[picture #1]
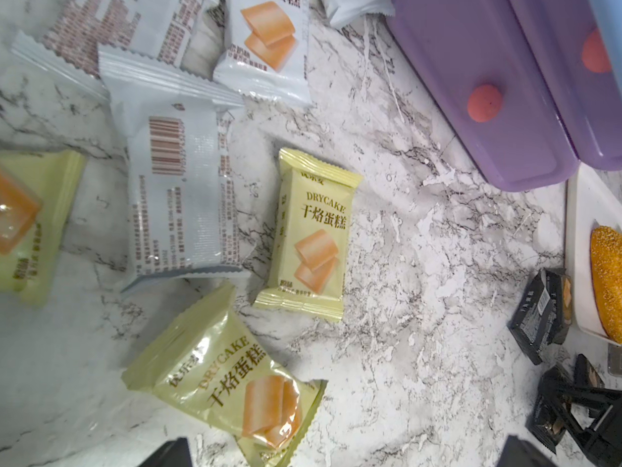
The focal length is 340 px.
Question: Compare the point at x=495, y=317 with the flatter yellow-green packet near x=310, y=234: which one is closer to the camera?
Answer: The flatter yellow-green packet near x=310, y=234.

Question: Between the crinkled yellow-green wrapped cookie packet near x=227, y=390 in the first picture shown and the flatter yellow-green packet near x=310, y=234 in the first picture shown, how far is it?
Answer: Approximately 3.2 in.

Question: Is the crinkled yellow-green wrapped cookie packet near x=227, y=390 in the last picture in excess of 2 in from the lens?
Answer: Yep.

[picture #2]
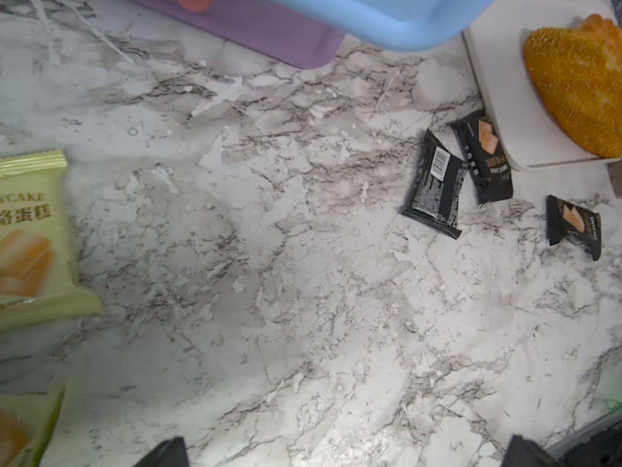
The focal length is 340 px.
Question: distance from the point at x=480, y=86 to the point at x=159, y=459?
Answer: Approximately 15.1 in.

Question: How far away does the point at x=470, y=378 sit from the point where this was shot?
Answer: Approximately 10.3 in.

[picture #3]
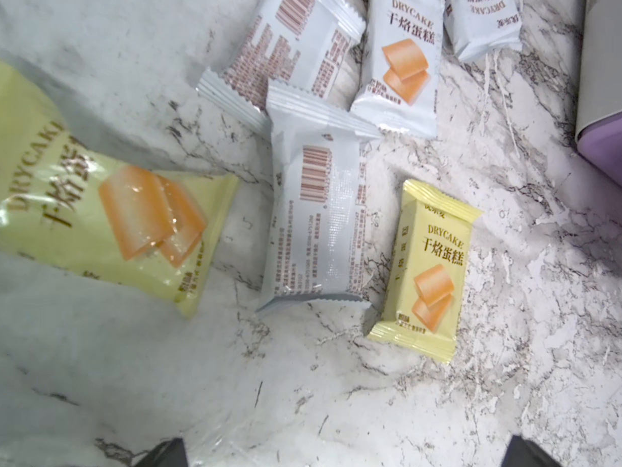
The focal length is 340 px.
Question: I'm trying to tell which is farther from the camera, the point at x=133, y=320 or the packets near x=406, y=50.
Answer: The packets near x=406, y=50.

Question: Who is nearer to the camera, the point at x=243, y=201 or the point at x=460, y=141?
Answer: The point at x=243, y=201.

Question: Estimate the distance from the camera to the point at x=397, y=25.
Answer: Approximately 7.1 in.

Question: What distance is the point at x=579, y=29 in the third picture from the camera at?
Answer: Approximately 11.5 in.

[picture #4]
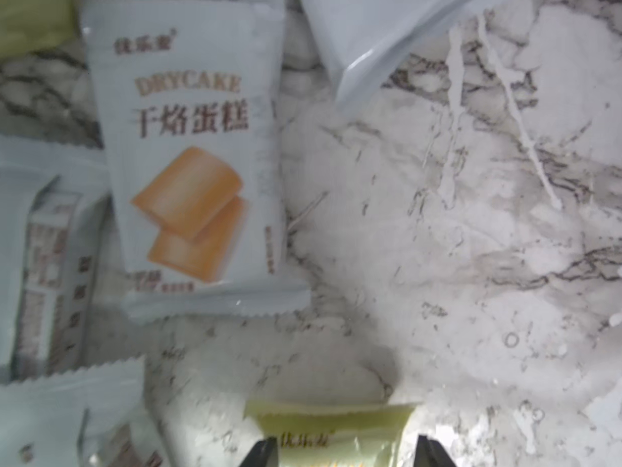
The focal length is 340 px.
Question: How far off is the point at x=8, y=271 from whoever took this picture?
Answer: Approximately 3.7 in.

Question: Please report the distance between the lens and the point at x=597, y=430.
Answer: Approximately 4.5 in.

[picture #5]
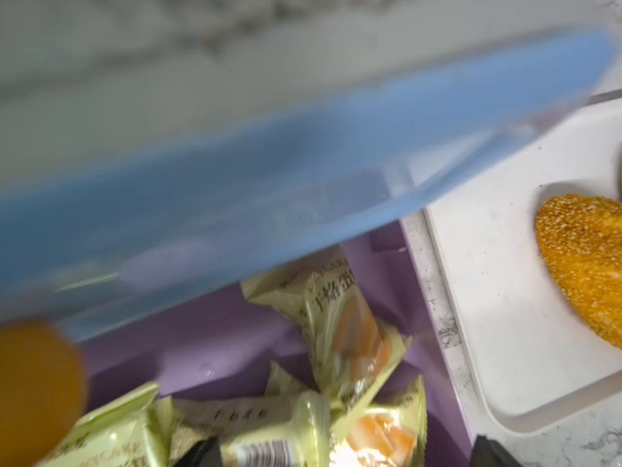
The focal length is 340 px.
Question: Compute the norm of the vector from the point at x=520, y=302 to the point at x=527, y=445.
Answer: Approximately 4.1 in.

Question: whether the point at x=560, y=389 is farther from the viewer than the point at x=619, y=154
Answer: Nope.

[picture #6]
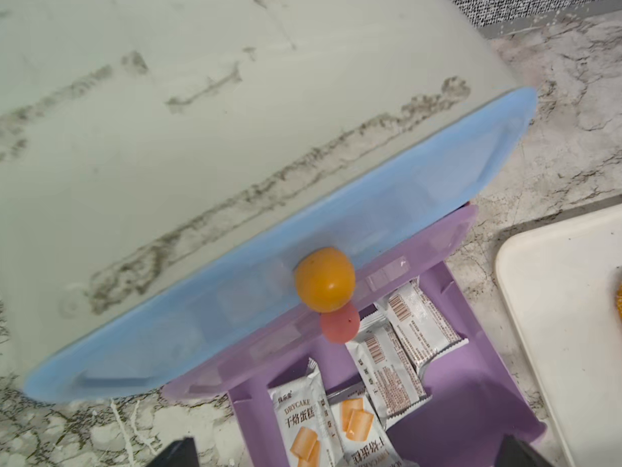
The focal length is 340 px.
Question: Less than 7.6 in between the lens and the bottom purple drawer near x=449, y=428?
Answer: Nope.

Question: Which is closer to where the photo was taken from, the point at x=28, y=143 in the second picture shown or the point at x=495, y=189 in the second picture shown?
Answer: The point at x=28, y=143 in the second picture shown.

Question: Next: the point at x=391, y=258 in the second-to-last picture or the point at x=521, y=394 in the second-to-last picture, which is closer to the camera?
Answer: The point at x=391, y=258 in the second-to-last picture.

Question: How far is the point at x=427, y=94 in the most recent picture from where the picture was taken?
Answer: Approximately 4.3 in.

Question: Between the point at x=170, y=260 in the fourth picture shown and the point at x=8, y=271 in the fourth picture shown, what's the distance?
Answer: Approximately 1.6 in.

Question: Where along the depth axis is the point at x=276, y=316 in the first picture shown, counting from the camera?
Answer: Approximately 7.2 in.

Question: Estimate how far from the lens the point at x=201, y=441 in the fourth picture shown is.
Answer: Approximately 4.4 in.

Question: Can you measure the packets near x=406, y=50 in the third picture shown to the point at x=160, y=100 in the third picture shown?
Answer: Approximately 4.8 in.

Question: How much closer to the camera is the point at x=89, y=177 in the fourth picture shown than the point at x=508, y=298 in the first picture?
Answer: 8.6 in.

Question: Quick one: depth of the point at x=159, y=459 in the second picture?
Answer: Approximately 3.3 in.

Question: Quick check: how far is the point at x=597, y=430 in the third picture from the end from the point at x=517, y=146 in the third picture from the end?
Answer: Approximately 4.2 in.

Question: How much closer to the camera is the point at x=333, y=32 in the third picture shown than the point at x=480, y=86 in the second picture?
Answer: 7.1 in.

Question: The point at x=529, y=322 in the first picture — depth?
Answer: Approximately 12.3 in.

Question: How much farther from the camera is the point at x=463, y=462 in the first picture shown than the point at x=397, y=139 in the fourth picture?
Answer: 5.8 in.

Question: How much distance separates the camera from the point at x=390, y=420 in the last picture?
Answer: Approximately 9.7 in.

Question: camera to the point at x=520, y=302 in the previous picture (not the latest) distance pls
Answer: Approximately 9.8 in.

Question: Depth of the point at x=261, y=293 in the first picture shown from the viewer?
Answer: Approximately 6.7 in.

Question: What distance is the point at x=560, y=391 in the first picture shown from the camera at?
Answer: Approximately 12.3 in.

